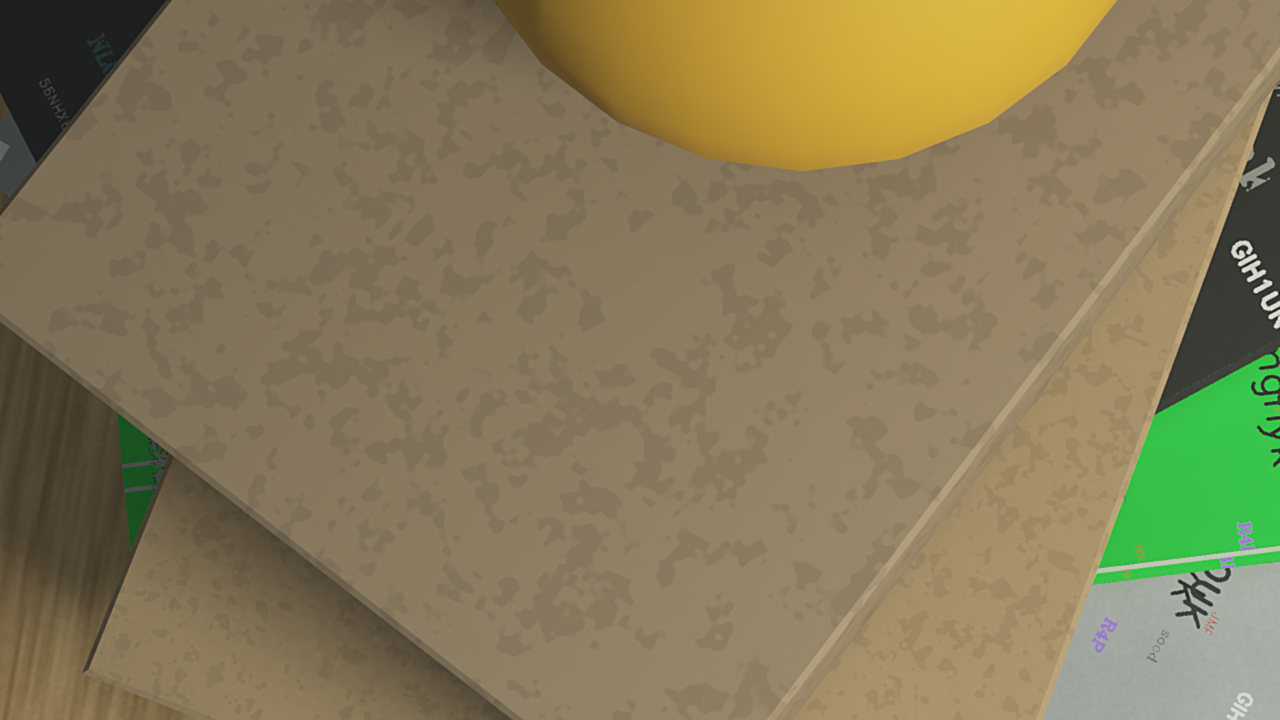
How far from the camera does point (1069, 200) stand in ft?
1.429

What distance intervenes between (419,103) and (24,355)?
0.524 ft

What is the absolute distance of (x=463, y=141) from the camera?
44.1 centimetres

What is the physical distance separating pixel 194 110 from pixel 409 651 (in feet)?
0.252

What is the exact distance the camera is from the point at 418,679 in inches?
18.48

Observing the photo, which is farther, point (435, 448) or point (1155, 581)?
point (1155, 581)

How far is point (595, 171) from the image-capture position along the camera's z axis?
17.30 inches

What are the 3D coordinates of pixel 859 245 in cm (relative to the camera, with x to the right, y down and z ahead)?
(2.6, -1.4, 43.6)

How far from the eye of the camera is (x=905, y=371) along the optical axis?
434 mm

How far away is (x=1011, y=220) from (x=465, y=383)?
0.068 m

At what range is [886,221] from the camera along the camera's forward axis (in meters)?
0.436

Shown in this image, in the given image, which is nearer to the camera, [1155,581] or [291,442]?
[291,442]

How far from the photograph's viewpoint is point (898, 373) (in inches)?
17.07

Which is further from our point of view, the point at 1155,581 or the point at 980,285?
the point at 1155,581

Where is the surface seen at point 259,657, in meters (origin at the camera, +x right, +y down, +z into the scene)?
(-0.049, 0.038, 0.471)

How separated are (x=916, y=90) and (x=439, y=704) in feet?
0.406

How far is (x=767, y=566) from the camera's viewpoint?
16.97 inches

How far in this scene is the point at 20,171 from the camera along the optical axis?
0.557 metres

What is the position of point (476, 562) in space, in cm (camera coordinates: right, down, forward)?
(-1.9, 2.4, 43.3)

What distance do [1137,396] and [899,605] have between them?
0.041 metres

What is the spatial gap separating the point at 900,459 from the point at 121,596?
0.108m
